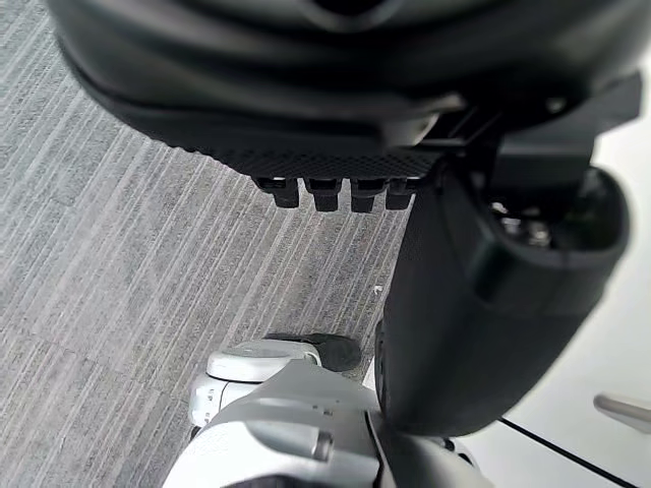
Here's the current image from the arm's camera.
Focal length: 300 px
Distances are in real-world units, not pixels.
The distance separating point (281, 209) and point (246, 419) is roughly 56 centimetres.
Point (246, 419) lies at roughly 8 centimetres from the camera.
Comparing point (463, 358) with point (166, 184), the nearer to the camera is point (463, 358).
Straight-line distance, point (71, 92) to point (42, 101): 6 centimetres.
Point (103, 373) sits 55 centimetres from the camera.
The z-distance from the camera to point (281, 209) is 62 centimetres.
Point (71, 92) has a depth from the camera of 60 centimetres.
